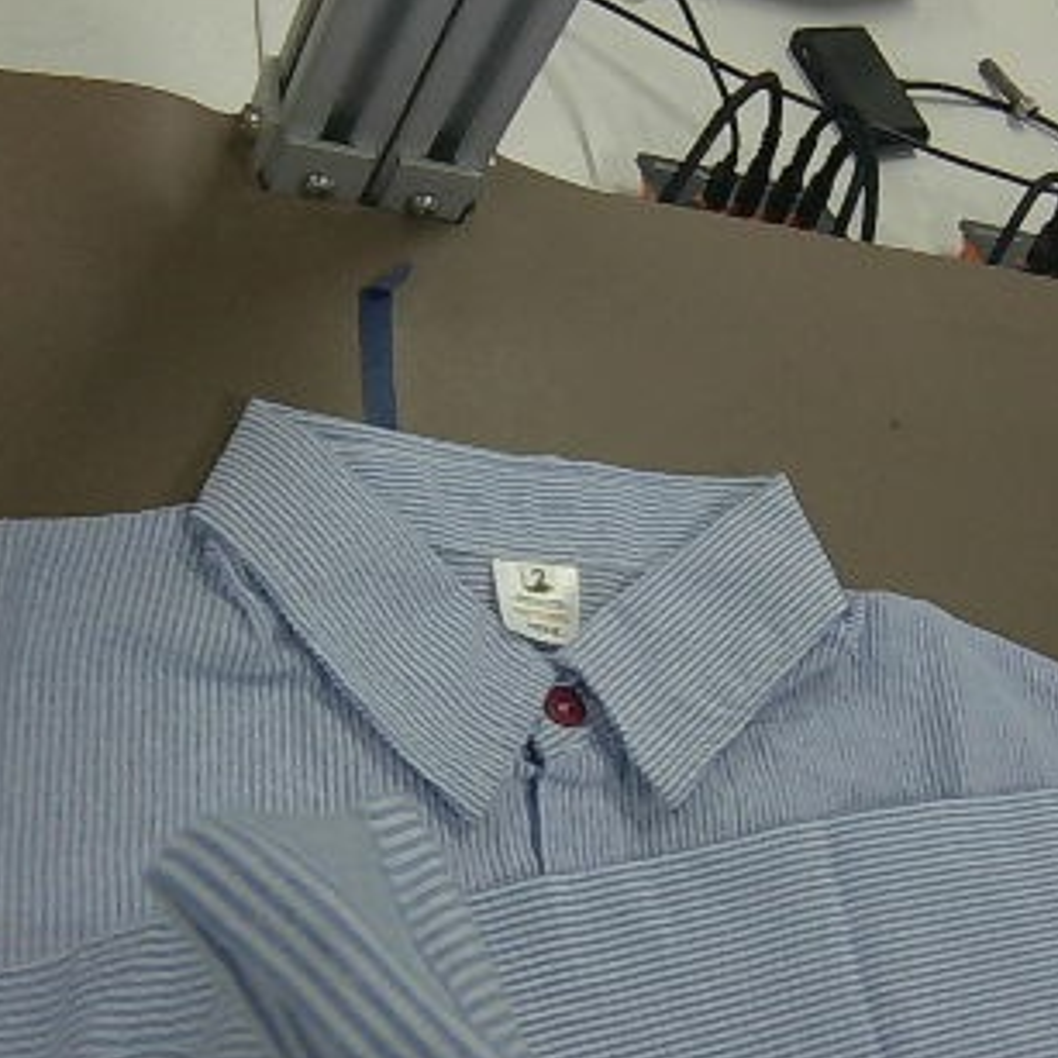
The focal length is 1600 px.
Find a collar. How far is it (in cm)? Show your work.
Location: (332, 511)
Endpoints: (262, 593), (791, 671)
Span in pixels = sqrt((791 - 262)**2 + (671 - 593)**2) = 535 px
Physical span ~ 15.1 cm
Distance = focal length * physical span / span in pixels = 1600 * 15.1 / 535 = 45.2 cm
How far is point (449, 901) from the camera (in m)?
0.205
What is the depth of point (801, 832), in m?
0.440
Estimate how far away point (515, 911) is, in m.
0.393
